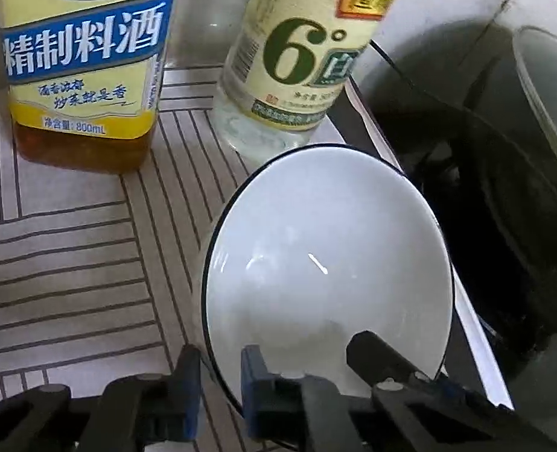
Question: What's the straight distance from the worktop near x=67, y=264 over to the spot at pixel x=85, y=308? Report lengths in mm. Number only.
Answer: 28

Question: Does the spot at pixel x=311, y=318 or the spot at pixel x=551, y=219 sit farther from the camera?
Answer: spot at pixel x=551, y=219

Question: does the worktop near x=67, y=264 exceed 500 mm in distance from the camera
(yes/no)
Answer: No.

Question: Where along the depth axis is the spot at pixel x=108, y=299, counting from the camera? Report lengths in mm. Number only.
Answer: 227

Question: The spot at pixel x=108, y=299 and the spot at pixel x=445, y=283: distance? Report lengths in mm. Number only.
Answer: 173

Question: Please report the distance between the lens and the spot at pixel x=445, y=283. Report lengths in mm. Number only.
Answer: 194

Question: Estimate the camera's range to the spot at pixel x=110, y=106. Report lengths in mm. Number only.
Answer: 210

